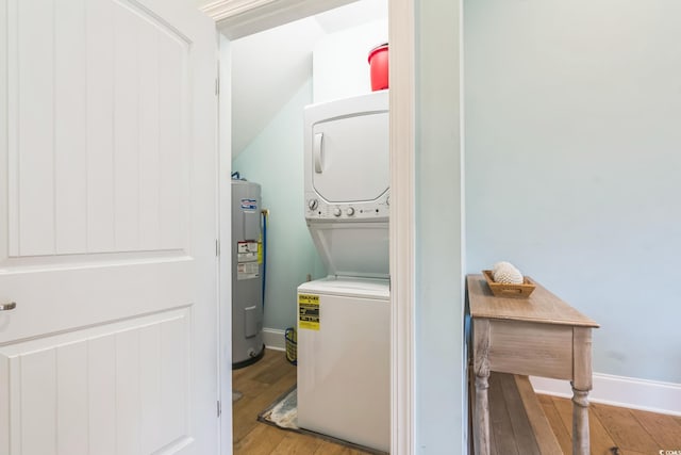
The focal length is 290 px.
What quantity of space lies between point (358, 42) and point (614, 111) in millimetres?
1717

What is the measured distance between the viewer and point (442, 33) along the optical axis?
0.92m

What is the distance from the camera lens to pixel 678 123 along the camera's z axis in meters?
1.67

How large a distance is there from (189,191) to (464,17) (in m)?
2.15

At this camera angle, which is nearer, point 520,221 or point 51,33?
point 51,33

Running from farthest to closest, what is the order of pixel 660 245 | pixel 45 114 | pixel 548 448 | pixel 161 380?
pixel 660 245, pixel 548 448, pixel 161 380, pixel 45 114

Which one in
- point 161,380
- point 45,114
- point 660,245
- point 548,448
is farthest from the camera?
point 660,245

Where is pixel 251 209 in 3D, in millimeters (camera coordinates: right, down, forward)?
(-739, -150, 2432)

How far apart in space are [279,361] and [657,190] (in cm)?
282

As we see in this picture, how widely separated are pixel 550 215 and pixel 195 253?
6.78ft

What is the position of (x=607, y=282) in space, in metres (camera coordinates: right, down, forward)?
(1.62, 0.34, 1.78)

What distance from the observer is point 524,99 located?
1.94m

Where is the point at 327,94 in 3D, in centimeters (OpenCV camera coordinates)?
(-10, -103, 227)

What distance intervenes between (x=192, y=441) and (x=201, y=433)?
45mm

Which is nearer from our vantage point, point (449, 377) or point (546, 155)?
point (449, 377)

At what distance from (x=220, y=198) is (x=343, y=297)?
0.77 m

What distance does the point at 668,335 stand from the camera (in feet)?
5.51

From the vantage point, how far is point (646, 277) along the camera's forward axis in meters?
1.72

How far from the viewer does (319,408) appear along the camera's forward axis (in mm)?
1556

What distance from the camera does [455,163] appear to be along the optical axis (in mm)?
902

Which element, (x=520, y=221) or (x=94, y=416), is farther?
(x=520, y=221)

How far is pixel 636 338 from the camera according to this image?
1.73 metres

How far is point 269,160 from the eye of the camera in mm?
2707
